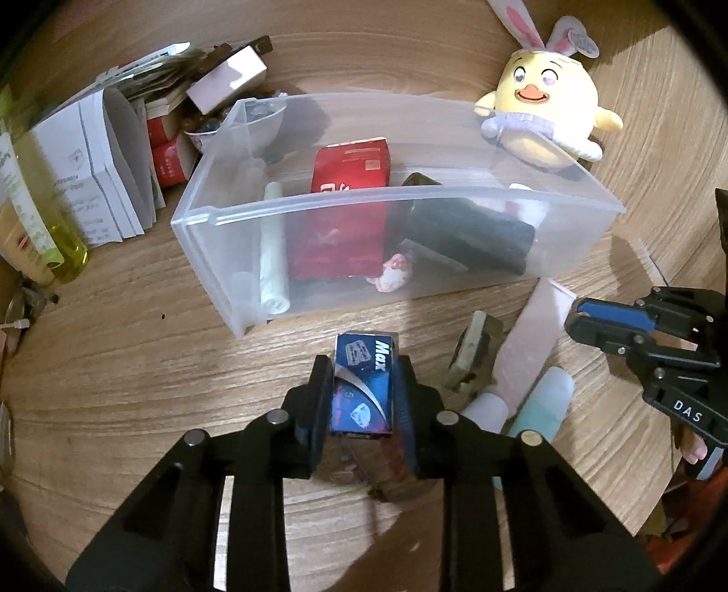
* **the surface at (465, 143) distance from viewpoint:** 241 mm
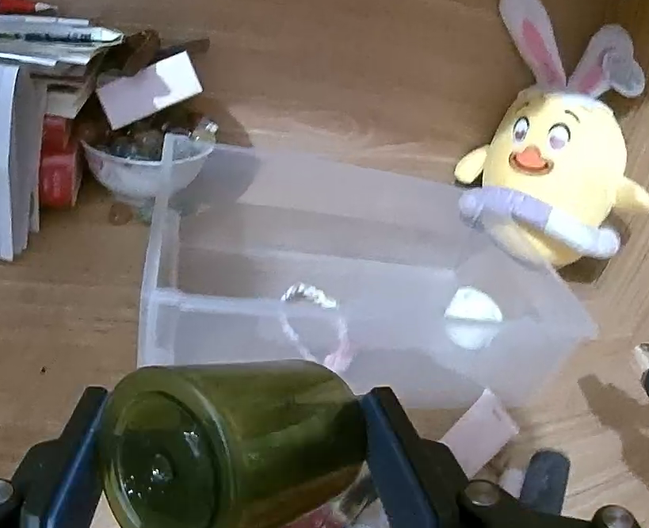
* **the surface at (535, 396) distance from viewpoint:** 309 mm
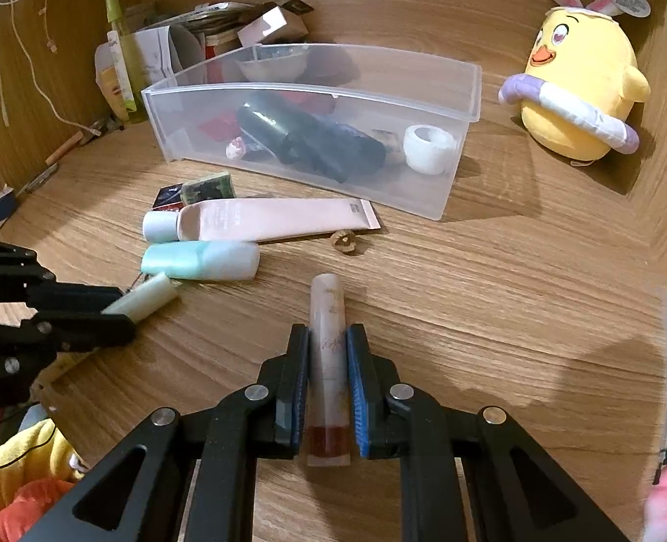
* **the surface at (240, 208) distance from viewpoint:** 171 mm
